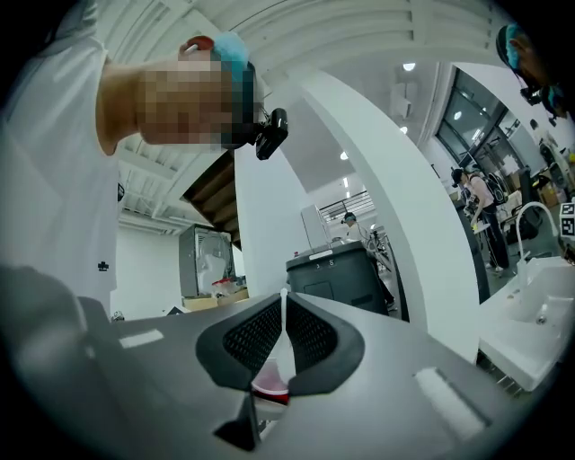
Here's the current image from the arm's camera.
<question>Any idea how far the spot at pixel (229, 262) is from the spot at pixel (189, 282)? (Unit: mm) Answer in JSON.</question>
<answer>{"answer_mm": 561}</answer>
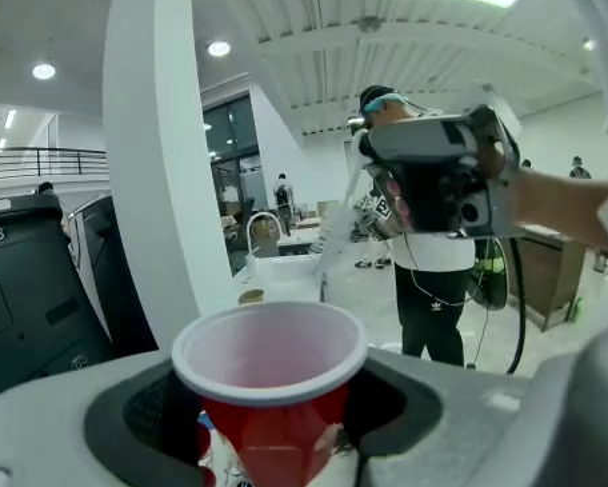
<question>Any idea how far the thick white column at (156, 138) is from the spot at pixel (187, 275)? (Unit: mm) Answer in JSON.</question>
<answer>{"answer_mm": 341}</answer>
